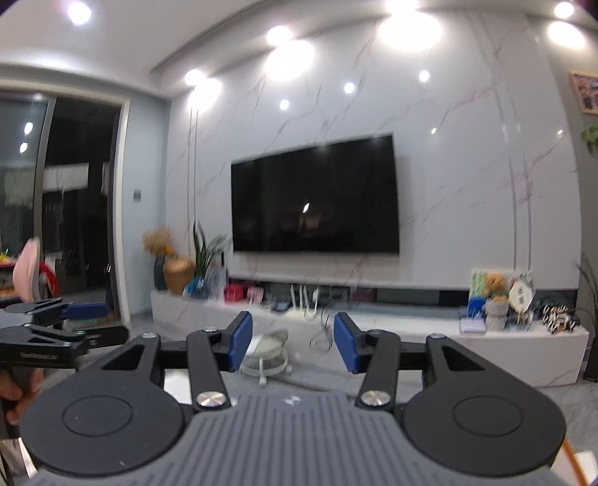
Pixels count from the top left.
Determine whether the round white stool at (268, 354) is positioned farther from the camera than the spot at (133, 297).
No

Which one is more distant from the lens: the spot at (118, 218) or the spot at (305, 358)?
The spot at (118, 218)

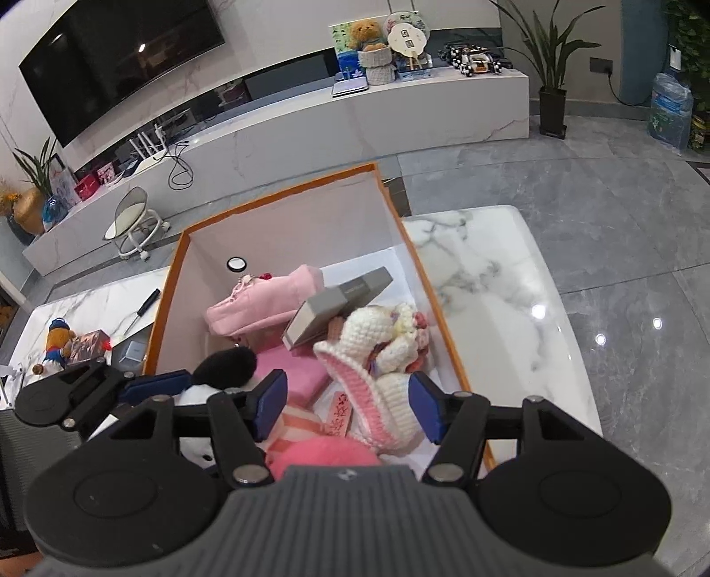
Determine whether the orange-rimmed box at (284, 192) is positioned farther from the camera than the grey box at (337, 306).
Yes

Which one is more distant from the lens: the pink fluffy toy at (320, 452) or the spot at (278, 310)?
The spot at (278, 310)

